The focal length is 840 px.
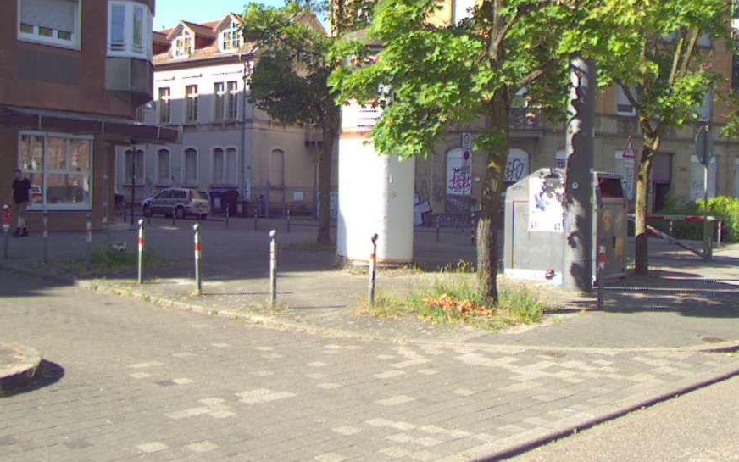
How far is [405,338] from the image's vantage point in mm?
8871

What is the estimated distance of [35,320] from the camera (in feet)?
29.7

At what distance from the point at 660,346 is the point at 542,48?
4.15 meters

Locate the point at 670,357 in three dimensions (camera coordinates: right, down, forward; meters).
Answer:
(2.88, 1.17, 8.56)

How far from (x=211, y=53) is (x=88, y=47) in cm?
2014

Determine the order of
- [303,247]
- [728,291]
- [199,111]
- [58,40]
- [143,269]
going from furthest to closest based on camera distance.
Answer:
[199,111]
[58,40]
[303,247]
[728,291]
[143,269]

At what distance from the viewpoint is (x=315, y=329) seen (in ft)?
30.3

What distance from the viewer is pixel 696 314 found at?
10938 mm

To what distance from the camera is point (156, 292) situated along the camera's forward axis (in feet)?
36.4

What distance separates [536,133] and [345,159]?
73.3ft

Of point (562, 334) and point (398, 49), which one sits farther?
point (398, 49)

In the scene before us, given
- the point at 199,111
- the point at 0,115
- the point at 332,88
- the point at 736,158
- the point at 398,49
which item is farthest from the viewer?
the point at 199,111

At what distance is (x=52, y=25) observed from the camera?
2397 centimetres

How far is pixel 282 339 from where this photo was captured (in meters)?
8.63

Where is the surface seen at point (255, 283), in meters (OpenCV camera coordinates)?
(-1.70, 0.74, 12.29)

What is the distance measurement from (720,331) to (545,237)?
4.60 metres

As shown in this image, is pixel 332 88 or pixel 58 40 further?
pixel 58 40

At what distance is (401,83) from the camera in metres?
10.5

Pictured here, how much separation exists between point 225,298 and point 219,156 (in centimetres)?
3544

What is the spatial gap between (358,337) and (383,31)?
4.82 meters

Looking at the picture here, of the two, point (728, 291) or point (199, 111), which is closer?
point (728, 291)

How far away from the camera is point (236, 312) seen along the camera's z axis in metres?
9.95

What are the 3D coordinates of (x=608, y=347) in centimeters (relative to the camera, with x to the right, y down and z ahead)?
(235, 112, 877)
